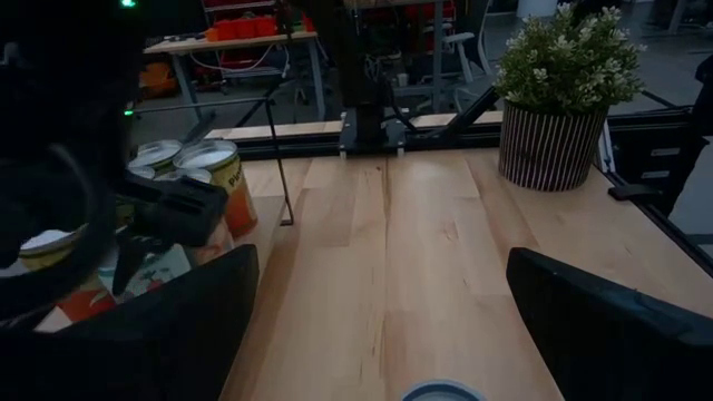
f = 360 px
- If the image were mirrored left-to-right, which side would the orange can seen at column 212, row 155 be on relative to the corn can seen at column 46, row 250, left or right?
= left
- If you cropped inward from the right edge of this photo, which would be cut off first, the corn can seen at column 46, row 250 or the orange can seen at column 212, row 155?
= the orange can
